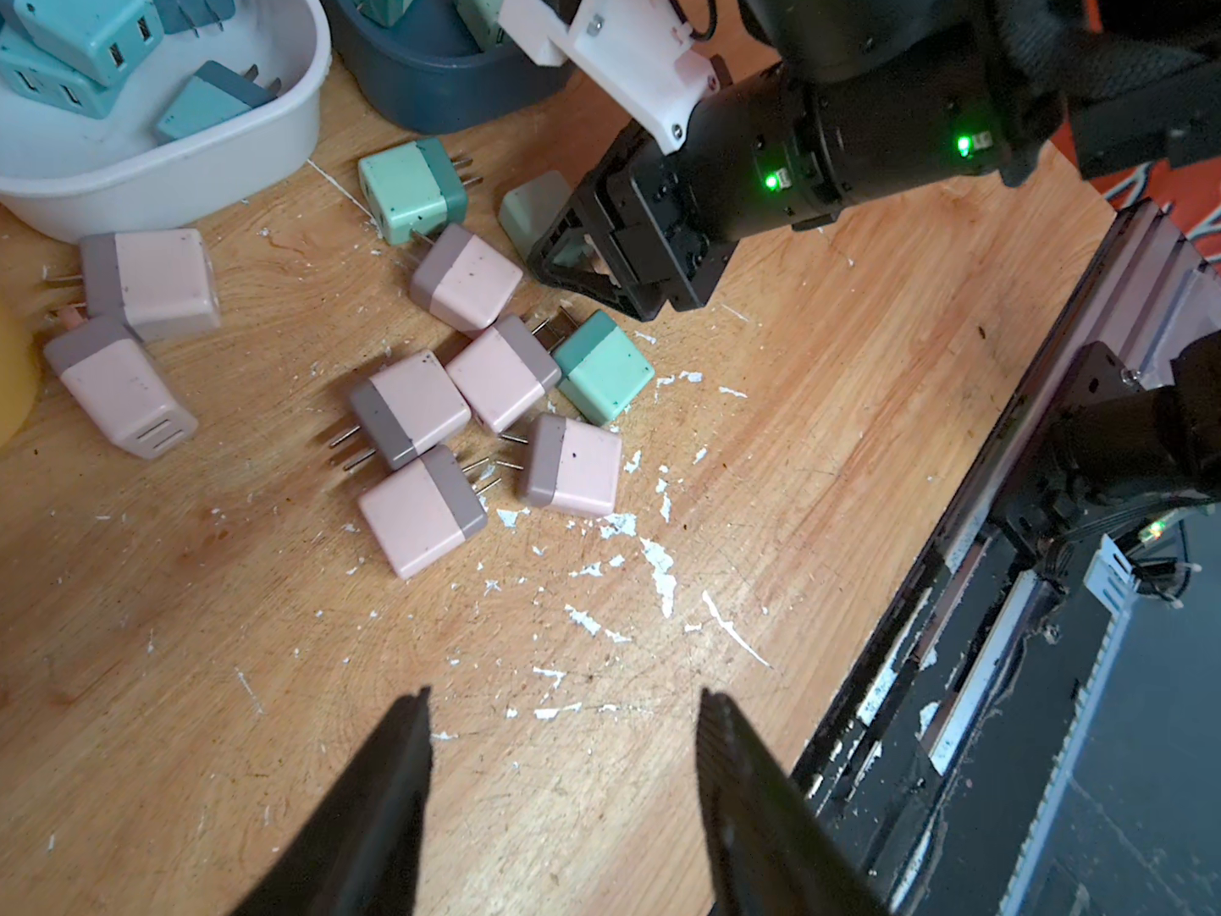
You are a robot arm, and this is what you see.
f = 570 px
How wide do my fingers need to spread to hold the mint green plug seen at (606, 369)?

Roughly 0.044 m.

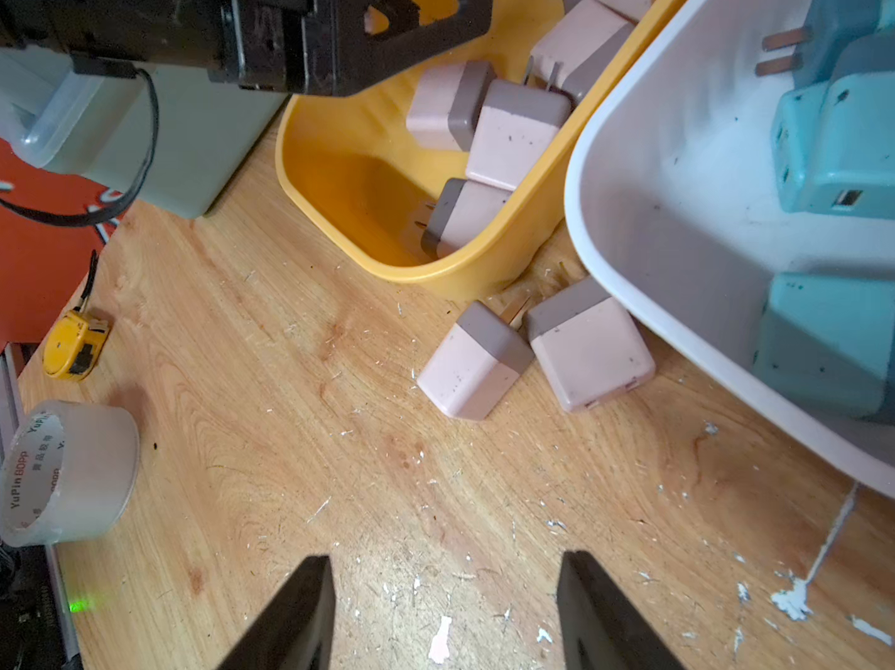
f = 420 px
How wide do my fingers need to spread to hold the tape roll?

Roughly 0.104 m.

